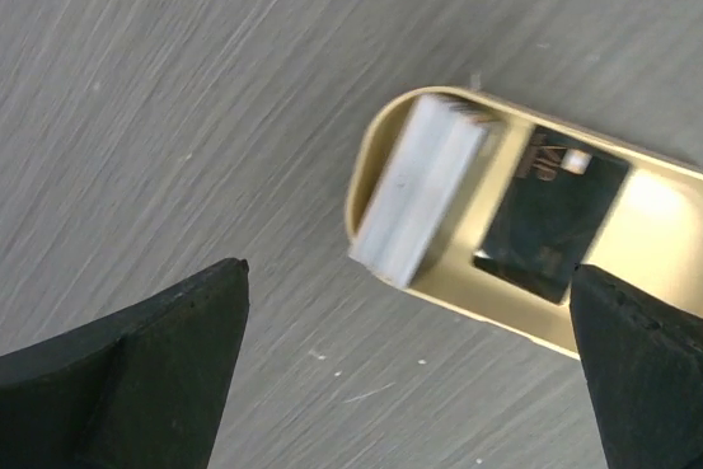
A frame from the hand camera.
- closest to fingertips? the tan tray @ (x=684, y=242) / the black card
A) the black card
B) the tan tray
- A
